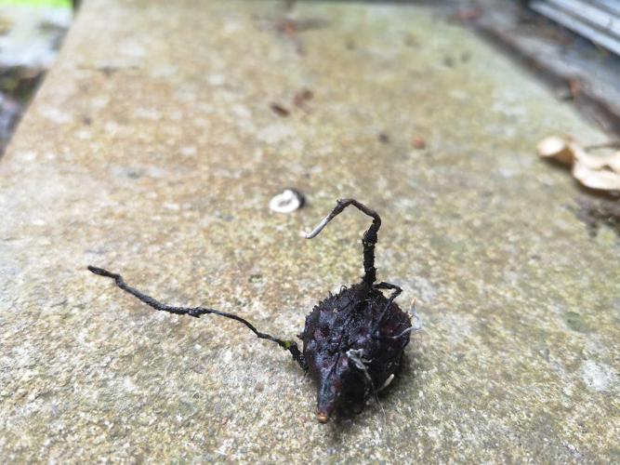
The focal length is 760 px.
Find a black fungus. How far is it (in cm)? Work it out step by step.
Location: (336, 330)
Opposite edges: (88, 269), (406, 344)
Apparent size = √((406 − 88)² + (344 − 269)²) = 327 px
Real size ≈ 5.5 cm
Distance = focal length × real size ÷ apparent size = 760 × 5.5 ÷ 327 = 12.8 cm
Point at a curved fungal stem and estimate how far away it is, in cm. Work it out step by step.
Location: (198, 312)
Opposite edges: (88, 270), (304, 359)
Apparent size = √((304 − 88)² + (359 − 270)²) = 234 px
Real size ≈ 4.1 cm
Distance = focal length × real size ÷ apparent size = 760 × 4.1 ÷ 234 = 13.3 cm
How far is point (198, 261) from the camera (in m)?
0.152
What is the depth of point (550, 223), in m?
0.170
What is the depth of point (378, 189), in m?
0.176
